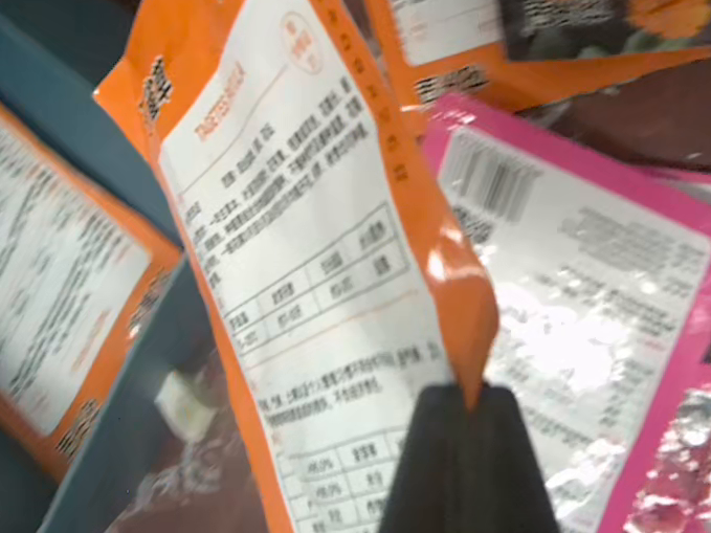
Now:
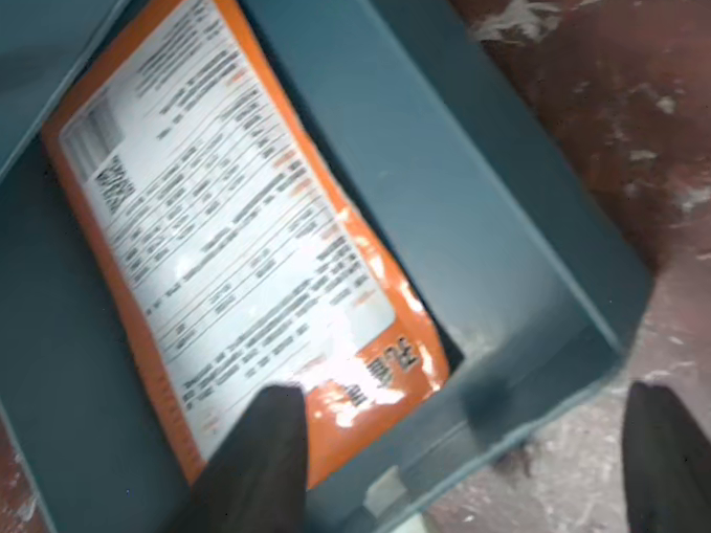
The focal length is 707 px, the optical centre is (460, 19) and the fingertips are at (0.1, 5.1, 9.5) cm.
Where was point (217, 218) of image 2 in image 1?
out of view
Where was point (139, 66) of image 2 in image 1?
out of view
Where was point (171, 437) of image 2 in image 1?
[11, 431]
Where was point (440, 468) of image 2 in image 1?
[183, 336]
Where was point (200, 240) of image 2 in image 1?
out of view
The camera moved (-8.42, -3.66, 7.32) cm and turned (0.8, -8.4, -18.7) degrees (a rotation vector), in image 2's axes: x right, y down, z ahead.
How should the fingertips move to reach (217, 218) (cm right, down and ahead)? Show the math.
Same point in image 1: out of view, so can't triangulate
Estimated depth: about 25.9 cm
Right of the camera: about -8.9 cm
Down from the camera: about 6.8 cm
Offset = (right, down, depth) - fingertips = (-8.9, 6.8, 25.9) - (0.1, 5.1, 9.5) = (-9.0, 1.7, 16.4) cm
Between the fingers? no
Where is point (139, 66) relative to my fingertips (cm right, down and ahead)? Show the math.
Same point in image 1: out of view, so can't triangulate
Estimated depth: about 27.6 cm
Right of the camera = (x - centre x) * depth / focal length = (139 - 460) * 27.6 / 707 = -12.5 cm
Down from the camera = (y - centre y) * depth / focal length = (66 - 19) * 27.6 / 707 = 1.8 cm
Offset = (right, down, depth) - fingertips = (-12.5, 1.8, 27.6) - (0.1, 5.1, 9.5) = (-12.6, -3.3, 18.1) cm
Between the fingers? no
